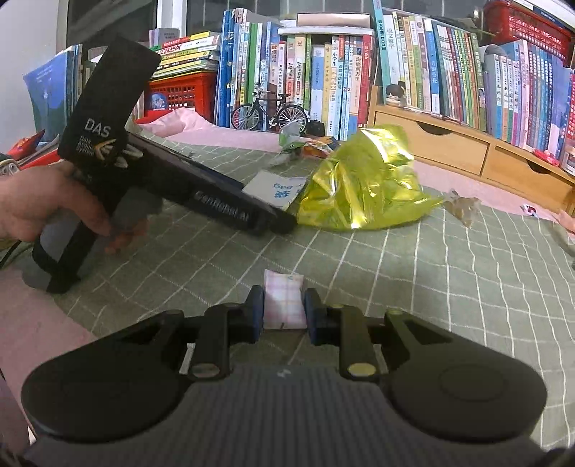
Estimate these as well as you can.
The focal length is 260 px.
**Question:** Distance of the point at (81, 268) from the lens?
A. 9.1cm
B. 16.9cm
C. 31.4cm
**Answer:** B

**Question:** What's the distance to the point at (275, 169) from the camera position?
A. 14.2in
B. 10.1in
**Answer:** A

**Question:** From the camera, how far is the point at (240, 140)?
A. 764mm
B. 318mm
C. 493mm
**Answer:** C

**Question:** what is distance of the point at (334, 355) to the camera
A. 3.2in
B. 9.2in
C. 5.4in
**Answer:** C

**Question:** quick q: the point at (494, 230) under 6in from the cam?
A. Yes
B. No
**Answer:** B

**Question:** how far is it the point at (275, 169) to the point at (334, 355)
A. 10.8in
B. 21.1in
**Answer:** A

